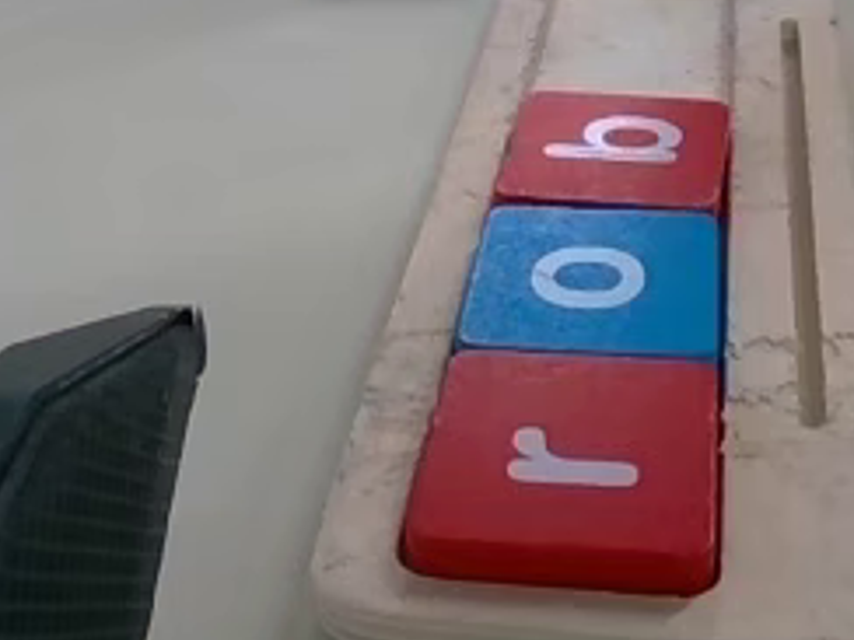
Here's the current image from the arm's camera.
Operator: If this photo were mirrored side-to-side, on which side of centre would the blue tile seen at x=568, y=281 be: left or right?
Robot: Left
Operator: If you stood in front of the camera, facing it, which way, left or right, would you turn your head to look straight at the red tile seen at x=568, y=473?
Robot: Left
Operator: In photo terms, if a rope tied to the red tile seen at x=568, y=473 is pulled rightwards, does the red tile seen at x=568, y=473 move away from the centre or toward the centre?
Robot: Away from the centre
